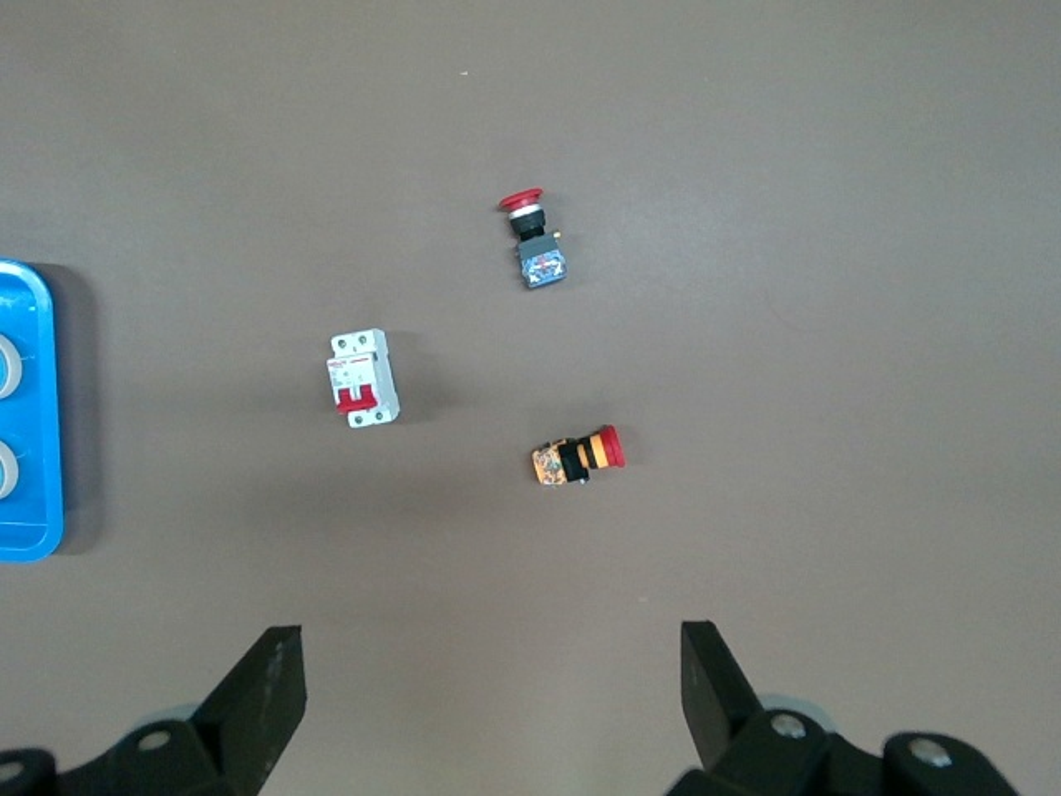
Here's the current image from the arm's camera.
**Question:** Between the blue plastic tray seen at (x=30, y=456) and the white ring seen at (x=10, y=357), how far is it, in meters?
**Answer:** 0.091

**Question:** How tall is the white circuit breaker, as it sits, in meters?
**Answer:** 0.069

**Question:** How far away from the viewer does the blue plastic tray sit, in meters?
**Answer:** 0.575

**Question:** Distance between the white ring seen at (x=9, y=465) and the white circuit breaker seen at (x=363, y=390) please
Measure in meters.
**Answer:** 0.349

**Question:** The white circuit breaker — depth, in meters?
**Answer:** 0.505

